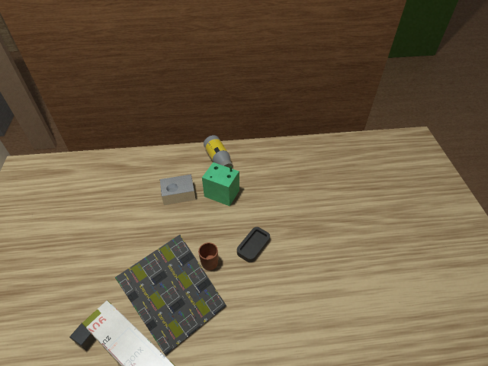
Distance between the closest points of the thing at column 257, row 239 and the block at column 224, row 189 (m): 0.085
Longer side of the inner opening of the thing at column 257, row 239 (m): 0.061
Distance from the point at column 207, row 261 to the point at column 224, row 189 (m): 0.166
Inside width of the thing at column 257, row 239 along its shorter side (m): 0.028
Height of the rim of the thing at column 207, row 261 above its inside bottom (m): 0.041
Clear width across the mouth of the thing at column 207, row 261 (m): 0.033
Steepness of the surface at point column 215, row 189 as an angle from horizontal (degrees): 90
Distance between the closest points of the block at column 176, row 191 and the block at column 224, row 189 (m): 0.020
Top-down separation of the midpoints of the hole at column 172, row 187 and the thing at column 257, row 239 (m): 0.219
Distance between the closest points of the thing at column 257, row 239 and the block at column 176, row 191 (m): 0.154
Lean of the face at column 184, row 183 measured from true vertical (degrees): 90
